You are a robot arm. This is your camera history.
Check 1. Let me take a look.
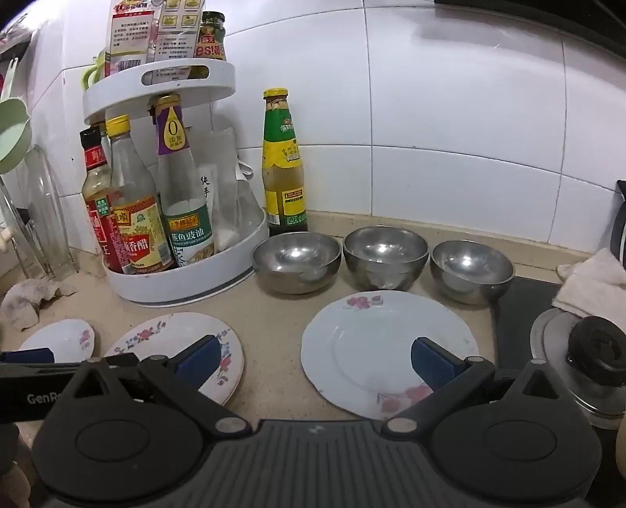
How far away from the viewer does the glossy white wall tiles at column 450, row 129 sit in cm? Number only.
37.3
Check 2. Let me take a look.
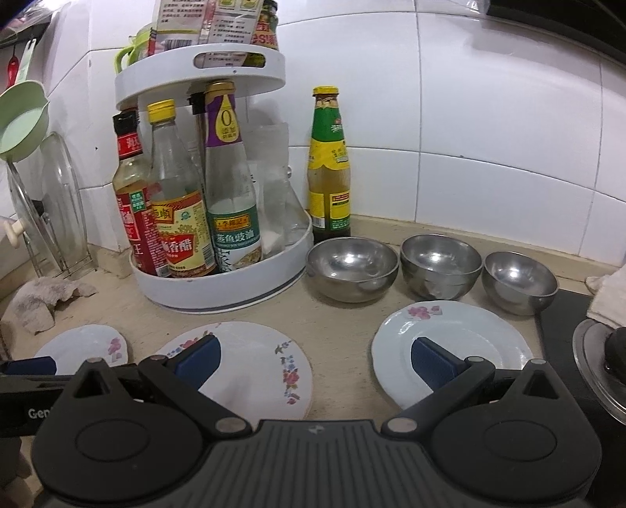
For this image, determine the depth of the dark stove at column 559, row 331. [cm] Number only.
26.9
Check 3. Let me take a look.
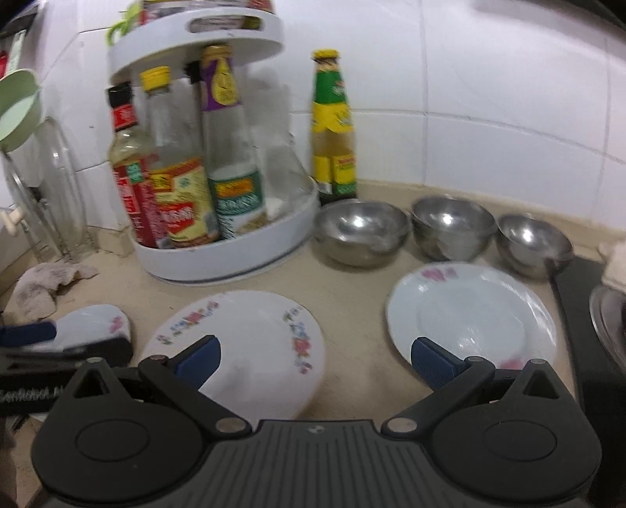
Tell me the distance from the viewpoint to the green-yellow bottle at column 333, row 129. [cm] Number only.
37.8
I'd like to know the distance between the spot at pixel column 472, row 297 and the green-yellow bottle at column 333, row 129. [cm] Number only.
28.7
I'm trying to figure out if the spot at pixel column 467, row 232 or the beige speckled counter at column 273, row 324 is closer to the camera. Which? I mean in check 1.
beige speckled counter at column 273, row 324
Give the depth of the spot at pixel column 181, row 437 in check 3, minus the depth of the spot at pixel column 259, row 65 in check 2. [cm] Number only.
-22.3
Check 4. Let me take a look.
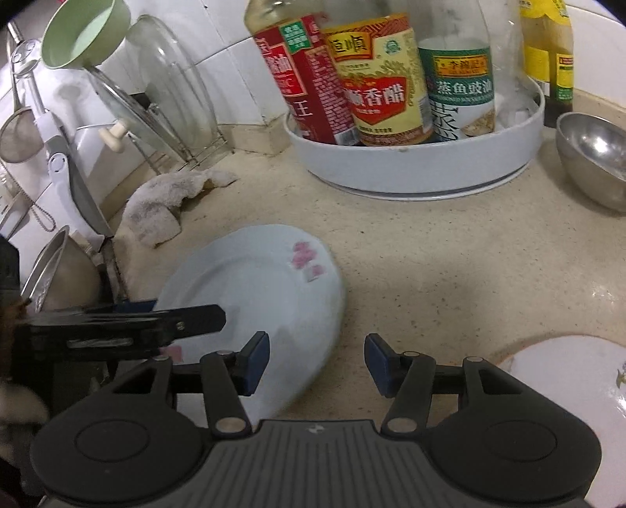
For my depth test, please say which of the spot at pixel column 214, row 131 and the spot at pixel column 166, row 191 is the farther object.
spot at pixel column 214, row 131
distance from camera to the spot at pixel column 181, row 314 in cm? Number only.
15.5
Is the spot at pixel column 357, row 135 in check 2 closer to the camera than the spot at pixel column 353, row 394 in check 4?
no
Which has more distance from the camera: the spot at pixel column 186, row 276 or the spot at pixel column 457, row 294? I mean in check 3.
spot at pixel column 186, row 276
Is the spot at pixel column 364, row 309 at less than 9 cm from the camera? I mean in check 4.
no
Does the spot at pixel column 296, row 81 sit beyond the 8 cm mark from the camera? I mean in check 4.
yes
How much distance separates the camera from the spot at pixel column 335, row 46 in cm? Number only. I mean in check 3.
36.6
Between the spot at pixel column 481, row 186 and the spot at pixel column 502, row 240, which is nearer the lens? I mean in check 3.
spot at pixel column 502, row 240
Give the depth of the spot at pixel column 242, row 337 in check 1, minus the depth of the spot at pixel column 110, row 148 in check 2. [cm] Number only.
-5.3
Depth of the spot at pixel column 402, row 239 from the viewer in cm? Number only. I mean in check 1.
39.1
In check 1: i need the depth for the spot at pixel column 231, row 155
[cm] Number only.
37.0
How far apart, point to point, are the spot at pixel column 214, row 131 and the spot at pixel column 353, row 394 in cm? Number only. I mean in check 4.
41.9
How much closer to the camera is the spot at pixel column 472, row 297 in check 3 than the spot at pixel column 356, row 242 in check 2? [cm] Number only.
12.8
